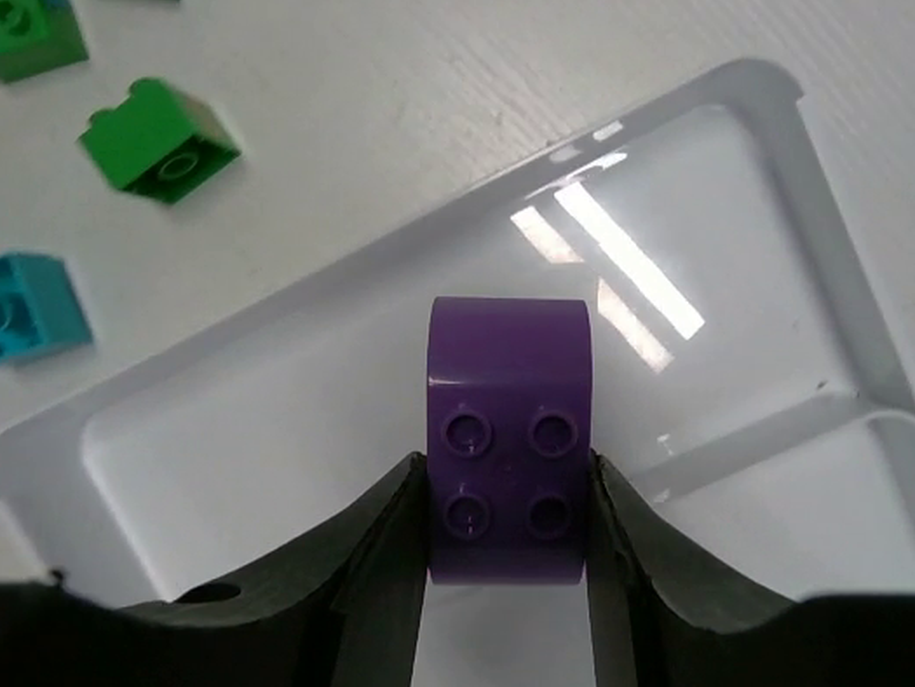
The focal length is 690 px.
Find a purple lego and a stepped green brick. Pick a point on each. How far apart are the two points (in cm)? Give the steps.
Purple lego: pixel (509, 361), depth ≈ 12.7 cm
Stepped green brick: pixel (157, 147), depth ≈ 20.2 cm
Offset in the image plane ≈ 12.8 cm
Depth offset = 20.2 - 12.7 = 7.5 cm
Distance = sqrt(offset in the image plane^2 + depth offset^2) = sqrt(12.8^2 + 7.5^2) = 14.8 cm
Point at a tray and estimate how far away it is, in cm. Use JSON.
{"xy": [757, 410], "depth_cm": 23.7}
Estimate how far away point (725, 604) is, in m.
0.072
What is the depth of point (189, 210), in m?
0.235
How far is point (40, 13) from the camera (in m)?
0.210
